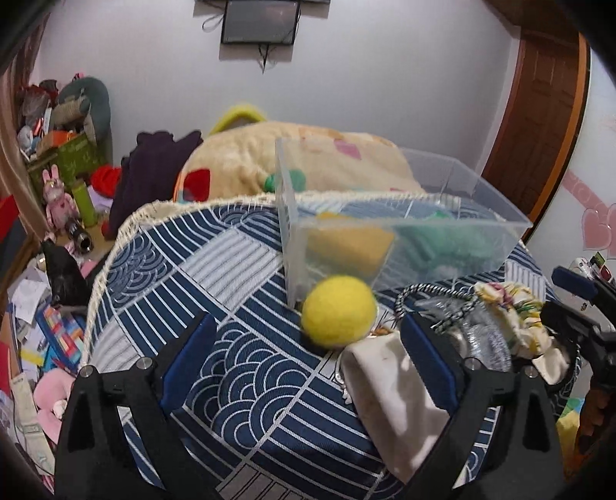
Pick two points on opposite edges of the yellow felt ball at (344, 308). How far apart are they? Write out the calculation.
True size ≈ 4.9 cm
Edges: (301, 328), (374, 295)
Size in the image = √((374 − 301)² + (328 − 295)²) = 80 px
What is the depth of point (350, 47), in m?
1.019
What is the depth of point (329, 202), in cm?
28.3
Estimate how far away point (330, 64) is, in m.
1.088
